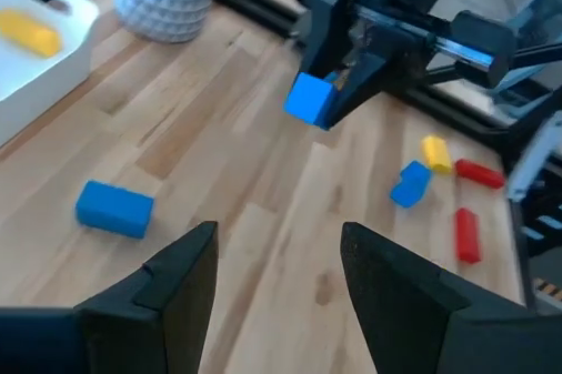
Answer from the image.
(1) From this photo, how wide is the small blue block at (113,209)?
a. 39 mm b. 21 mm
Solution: a
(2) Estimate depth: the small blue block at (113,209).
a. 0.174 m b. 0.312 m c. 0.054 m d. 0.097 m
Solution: b
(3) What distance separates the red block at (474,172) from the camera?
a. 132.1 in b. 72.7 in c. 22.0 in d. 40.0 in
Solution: c
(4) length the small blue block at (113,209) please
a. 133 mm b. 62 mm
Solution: b
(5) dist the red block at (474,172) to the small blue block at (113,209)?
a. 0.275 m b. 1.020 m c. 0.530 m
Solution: c
